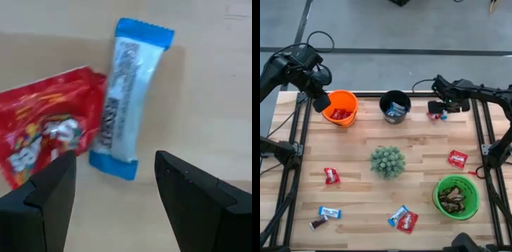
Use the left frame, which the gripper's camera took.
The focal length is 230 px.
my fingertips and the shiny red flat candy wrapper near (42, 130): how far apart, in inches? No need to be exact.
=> About 2 in straight-line.
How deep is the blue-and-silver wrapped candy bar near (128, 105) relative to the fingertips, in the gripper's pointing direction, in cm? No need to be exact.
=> 3 cm forward.
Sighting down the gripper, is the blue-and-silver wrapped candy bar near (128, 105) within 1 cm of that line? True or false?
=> False.
